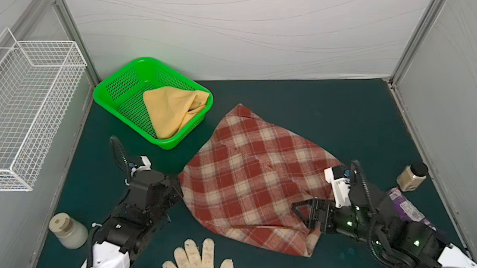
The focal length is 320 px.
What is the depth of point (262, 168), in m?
0.972
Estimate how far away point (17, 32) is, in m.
0.795
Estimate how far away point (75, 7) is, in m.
1.017
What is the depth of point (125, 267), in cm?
55.2
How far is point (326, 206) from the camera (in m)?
0.667
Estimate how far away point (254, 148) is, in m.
1.015
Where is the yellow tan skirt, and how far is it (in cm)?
(172, 106), 107.5 cm
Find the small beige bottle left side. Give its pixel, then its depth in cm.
(64, 227), 76.4 cm
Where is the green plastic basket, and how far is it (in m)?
(123, 94), 1.176 m
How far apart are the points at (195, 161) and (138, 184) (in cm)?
39.3
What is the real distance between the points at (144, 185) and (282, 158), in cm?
50.5
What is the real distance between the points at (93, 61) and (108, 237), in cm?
79.8
